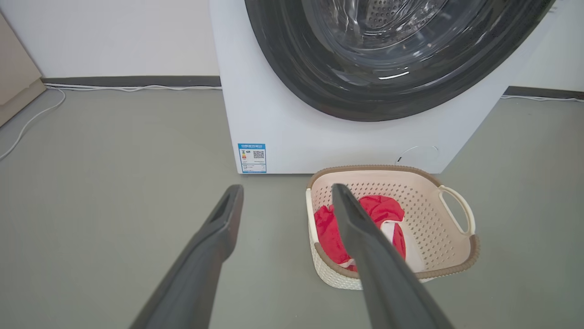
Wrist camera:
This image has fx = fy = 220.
<question>How far does the camera sit from the spot at pixel column 144, row 222? Measure in centimetres. Reply in plain English.</question>
<answer>The spot at pixel column 144, row 222 lies at roughly 55.0 centimetres from the camera.</answer>
<question>Tell me the distance from the viewpoint to the spot at pixel column 477, row 111. Measure in centimetres. Reply in plain English.</question>
<answer>The camera's distance to the spot at pixel column 477, row 111 comes out to 49.2 centimetres.</answer>
<question>How far is the basket at column 452, row 237 away from the spot at pixel column 386, row 167? Measure in centimetres. Reply in plain English.</question>
<answer>The spot at pixel column 386, row 167 lies at a distance from the basket at column 452, row 237 of about 18.3 centimetres.</answer>
<question>Depth estimate for the basket at column 452, row 237, please. Measure in centimetres. Reply in plain English.</question>
<answer>The z-distance from the camera to the basket at column 452, row 237 is 42.2 centimetres.</answer>
<question>How far does the camera sit from the spot at pixel column 332, row 55? Measure in centimetres. Reply in plain English.</question>
<answer>In camera coordinates, the spot at pixel column 332, row 55 has a depth of 39.8 centimetres.</answer>
<question>From this vantage point, how far off is the spot at pixel column 245, row 292? Measure in centimetres. Reply in plain English.</question>
<answer>The distance between the lens and the spot at pixel column 245, row 292 is 44.7 centimetres.</answer>
<question>Estimate how far from the lens the spot at pixel column 350, row 310 is. Measure in centimetres. Reply in plain English.</question>
<answer>The z-distance from the camera to the spot at pixel column 350, row 310 is 42.7 centimetres.</answer>
